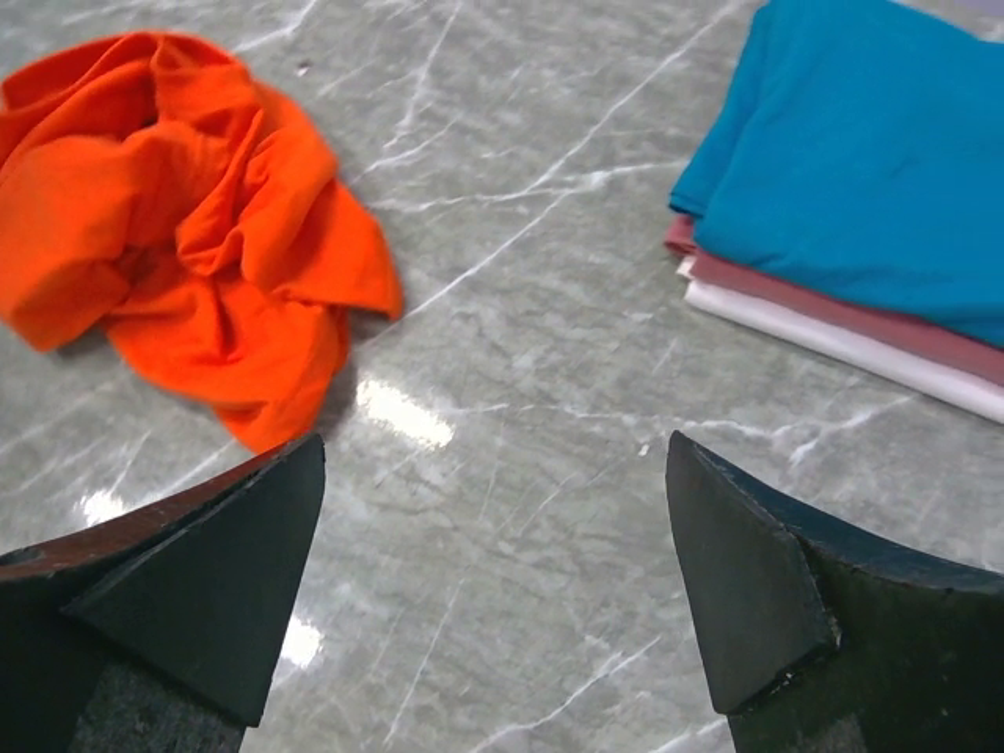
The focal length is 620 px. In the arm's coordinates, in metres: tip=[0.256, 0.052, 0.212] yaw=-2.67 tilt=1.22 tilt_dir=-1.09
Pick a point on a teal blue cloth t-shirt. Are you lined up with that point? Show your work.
Teal blue cloth t-shirt: pixel (844, 176)
Going straight down, the gripper lands at: (517, 530)
Error right in the image: about 0.179 m
Error up in the image: about 0.178 m
Image right, in the arm's axes = (cos(yaw), sin(yaw)) = (cos(-2.67), sin(-2.67)) = (-0.891, -0.454)
Image up, in the arm's axes = (-sin(yaw), cos(yaw)) = (0.454, -0.891)
Move = error right * image right + error up * image up = 0.179 * (-0.891, -0.454) + 0.178 * (0.454, -0.891) = (-0.079, -0.240) m
Target = tip + move = (0.256, 0.052) + (-0.079, -0.240) = (0.177, -0.188) m
Distance to move = sqrt((-0.079)^2 + (-0.240)^2) = 0.253 m
Lined up (within 0.02 m)? 0.253 >= 0.02, so no
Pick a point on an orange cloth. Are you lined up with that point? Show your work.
Orange cloth: pixel (179, 215)
Going straight down, the gripper lands at: (517, 530)
Error right in the image: about -0.191 m
Error up in the image: about 0.168 m
Image right, in the arm's axes = (cos(yaw), sin(yaw)) = (cos(-2.67), sin(-2.67)) = (-0.891, -0.454)
Image up, in the arm's axes = (-sin(yaw), cos(yaw)) = (0.454, -0.891)
Move = error right * image right + error up * image up = -0.191 * (-0.891, -0.454) + 0.168 * (0.454, -0.891) = (0.246, -0.063) m
Target = tip + move = (0.256, 0.052) + (0.246, -0.063) = (0.502, -0.011) m
Distance to move = sqrt(0.246^2 + (-0.063)^2) = 0.254 m
Lined up (within 0.02 m)? 0.254 >= 0.02, so no
